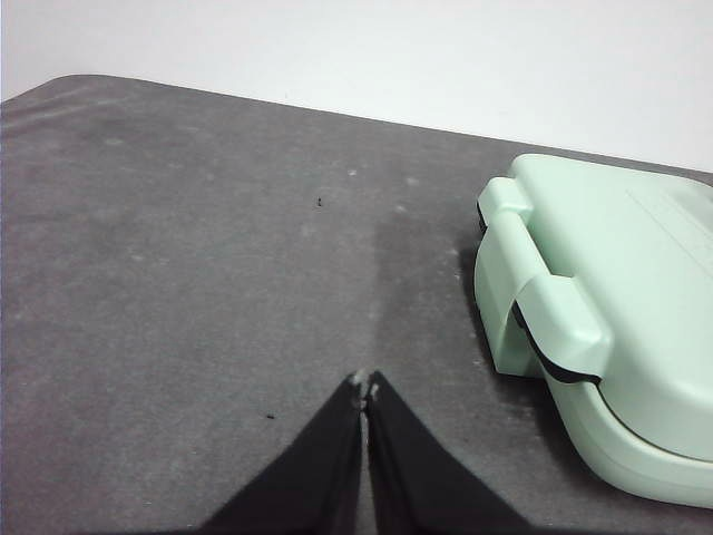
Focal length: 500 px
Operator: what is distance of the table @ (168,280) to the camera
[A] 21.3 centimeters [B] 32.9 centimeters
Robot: [B]
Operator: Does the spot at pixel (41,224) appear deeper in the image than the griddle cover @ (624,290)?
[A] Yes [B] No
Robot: [A]
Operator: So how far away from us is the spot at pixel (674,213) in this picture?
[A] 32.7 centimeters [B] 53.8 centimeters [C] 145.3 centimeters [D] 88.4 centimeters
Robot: [A]
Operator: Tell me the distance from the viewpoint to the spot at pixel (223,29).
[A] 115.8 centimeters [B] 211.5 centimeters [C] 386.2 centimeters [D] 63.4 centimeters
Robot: [D]
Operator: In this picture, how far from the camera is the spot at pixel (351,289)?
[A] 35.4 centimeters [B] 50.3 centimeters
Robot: [A]
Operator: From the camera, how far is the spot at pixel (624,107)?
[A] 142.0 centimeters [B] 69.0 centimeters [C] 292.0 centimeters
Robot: [B]
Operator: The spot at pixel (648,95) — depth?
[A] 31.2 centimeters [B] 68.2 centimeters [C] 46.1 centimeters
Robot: [B]
